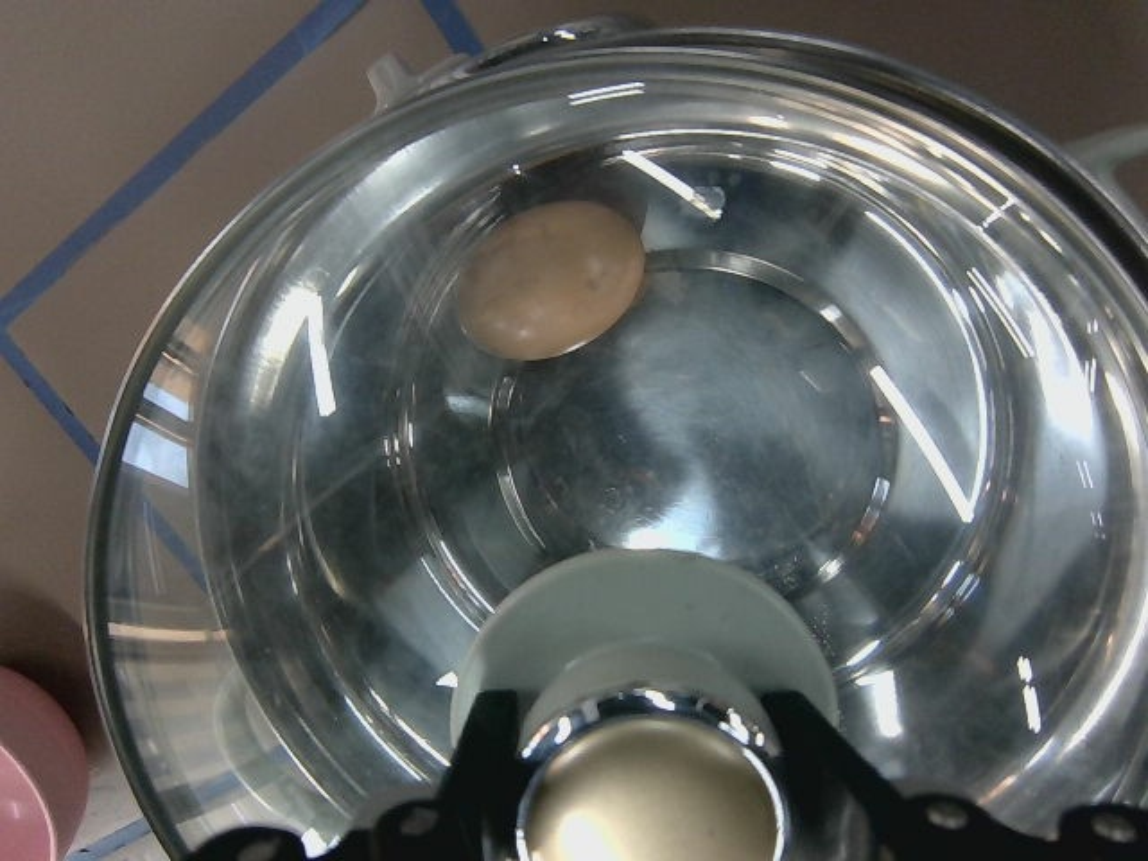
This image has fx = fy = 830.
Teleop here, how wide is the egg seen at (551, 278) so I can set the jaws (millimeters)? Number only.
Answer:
58
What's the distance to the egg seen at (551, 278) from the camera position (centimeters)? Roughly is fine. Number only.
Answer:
23
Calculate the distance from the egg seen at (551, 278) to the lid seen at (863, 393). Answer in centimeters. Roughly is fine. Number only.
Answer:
11
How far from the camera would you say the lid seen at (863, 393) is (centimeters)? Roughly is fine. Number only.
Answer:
27
